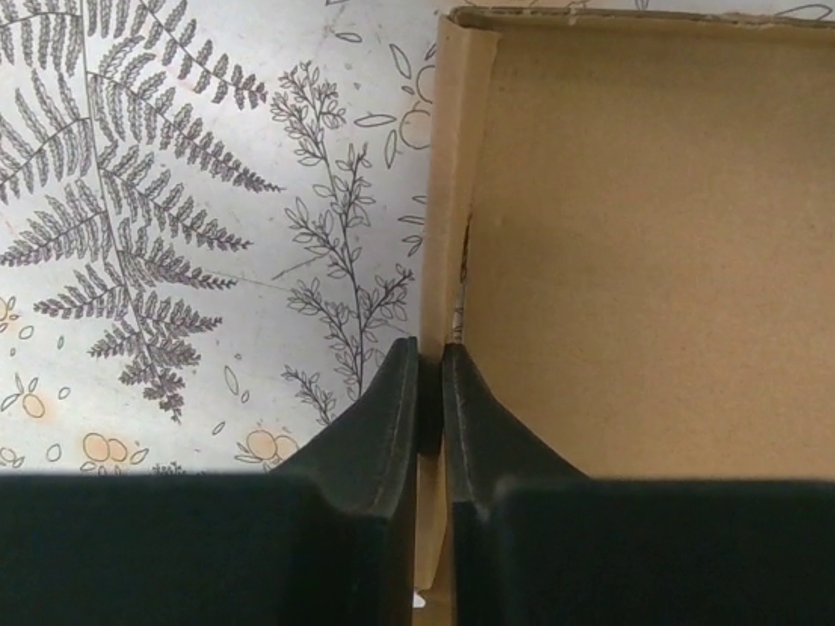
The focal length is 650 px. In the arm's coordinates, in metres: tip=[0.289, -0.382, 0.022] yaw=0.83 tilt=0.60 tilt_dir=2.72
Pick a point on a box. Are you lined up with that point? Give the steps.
Box: pixel (764, 199)
Spot straight below the gripper: (448, 328)
Gap right in the picture ~ 0.069 m
Gap up in the picture ~ 0.036 m
Picture right, in the arm's axes = (cos(yaw), sin(yaw)) = (cos(0.83), sin(0.83)) = (0.675, 0.738)
Picture up, in the arm's axes = (-sin(yaw), cos(yaw)) = (-0.738, 0.675)
Move = gap right * picture right + gap up * picture up = 0.069 * (0.675, 0.738) + 0.036 * (-0.738, 0.675) = (0.020, 0.075) m
Goal = tip + move = (0.289, -0.382) + (0.020, 0.075) = (0.309, -0.307) m
Length of the move = sqrt(0.020**2 + 0.075**2) = 0.078 m
Lined up (within 0.02 m)? 0.078 >= 0.02, so no
